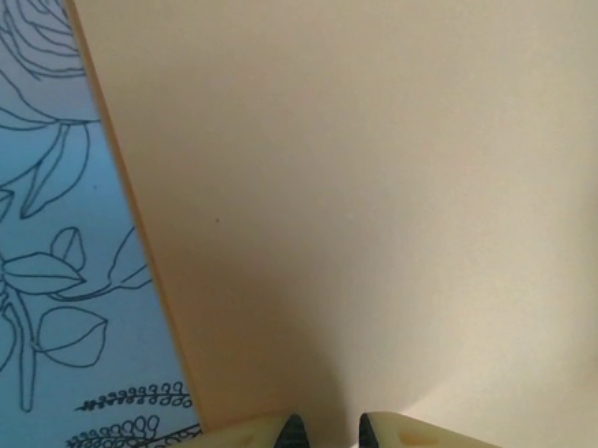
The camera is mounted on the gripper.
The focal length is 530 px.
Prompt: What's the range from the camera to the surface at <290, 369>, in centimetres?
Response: About 8.8 centimetres

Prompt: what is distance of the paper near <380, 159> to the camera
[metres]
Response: About 0.087 metres

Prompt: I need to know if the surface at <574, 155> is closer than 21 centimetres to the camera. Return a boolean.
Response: True

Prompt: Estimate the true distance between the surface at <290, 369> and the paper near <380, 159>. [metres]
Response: About 0.038 metres

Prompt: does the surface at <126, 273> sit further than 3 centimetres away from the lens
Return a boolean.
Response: True

